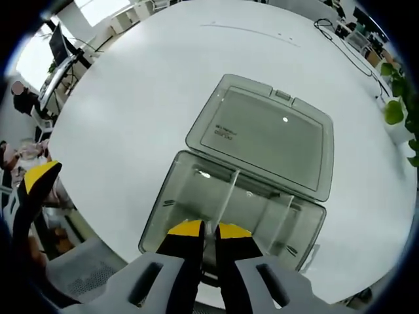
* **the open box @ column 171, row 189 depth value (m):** 0.131
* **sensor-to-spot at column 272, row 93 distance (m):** 0.146
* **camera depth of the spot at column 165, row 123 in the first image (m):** 0.184
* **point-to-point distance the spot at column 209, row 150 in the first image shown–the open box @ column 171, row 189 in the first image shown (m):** 0.053
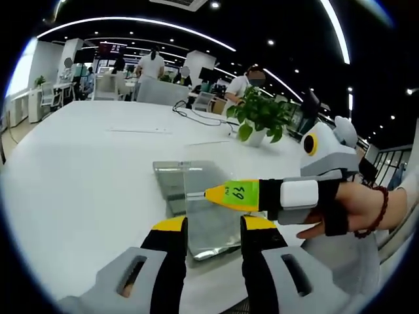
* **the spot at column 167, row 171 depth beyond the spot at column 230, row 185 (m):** 0.176
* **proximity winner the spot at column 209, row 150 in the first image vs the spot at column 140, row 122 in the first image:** spot at column 209, row 150 in the first image
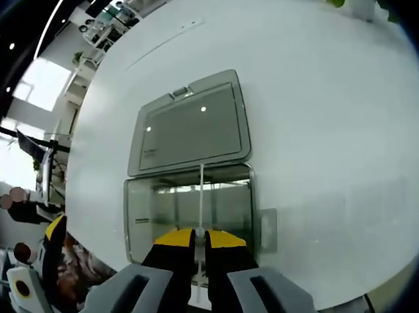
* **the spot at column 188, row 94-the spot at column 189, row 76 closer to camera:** spot at column 188, row 94
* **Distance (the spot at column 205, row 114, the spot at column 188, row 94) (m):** 0.045
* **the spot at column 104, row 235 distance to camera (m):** 0.252
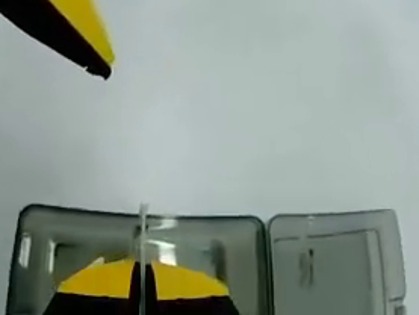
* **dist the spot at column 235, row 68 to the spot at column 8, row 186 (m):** 0.191
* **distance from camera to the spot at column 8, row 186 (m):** 0.163
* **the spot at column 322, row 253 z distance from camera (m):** 0.176
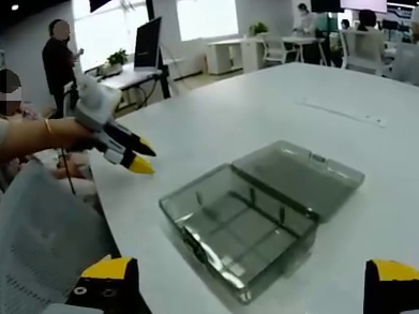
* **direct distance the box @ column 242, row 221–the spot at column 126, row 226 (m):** 0.173
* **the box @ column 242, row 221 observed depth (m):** 0.281
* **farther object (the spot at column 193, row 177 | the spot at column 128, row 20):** spot at column 128, row 20
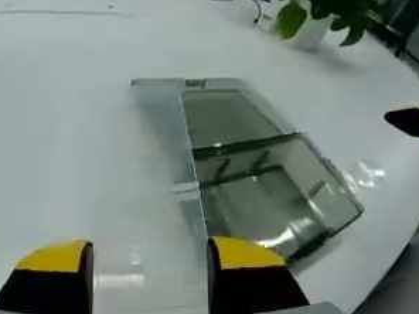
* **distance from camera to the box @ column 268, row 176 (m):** 0.324
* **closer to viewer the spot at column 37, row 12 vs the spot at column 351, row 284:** spot at column 351, row 284
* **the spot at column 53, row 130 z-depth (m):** 0.250
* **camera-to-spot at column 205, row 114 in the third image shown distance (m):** 0.171
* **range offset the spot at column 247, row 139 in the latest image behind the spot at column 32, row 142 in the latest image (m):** 0.072
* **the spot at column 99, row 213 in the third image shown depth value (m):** 0.277
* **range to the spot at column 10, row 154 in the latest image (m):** 0.212
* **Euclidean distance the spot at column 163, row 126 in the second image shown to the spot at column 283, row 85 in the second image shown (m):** 5.949
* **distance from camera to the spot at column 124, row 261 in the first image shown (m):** 0.148
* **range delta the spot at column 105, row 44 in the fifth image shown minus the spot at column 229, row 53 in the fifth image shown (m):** -0.642
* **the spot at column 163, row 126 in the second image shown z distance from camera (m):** 0.583
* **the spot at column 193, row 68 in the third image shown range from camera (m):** 0.239
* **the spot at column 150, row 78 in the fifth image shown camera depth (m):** 0.877
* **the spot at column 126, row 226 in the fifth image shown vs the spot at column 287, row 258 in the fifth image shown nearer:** spot at column 287, row 258 in the fifth image shown
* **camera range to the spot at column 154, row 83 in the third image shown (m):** 0.278
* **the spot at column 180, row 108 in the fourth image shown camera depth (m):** 0.222
